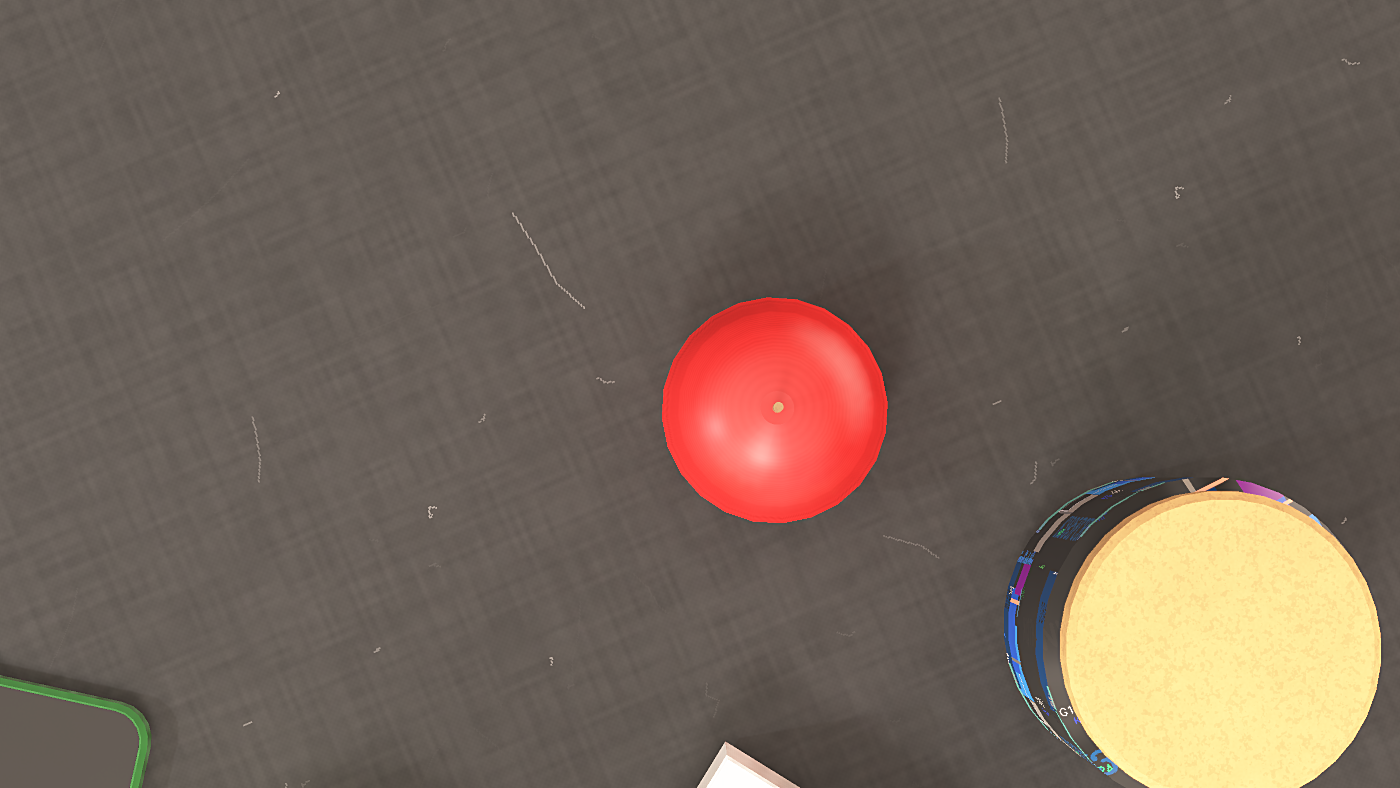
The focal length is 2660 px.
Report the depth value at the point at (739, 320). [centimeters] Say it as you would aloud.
Seventy centimetres.
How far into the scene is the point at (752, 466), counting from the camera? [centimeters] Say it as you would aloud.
Sixty-nine centimetres.
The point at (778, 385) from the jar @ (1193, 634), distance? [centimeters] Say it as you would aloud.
Thirteen centimetres.
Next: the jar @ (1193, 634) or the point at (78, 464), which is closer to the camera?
The jar @ (1193, 634).
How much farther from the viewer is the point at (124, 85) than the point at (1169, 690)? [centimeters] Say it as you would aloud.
Eleven centimetres.
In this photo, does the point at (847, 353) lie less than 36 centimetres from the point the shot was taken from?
No.
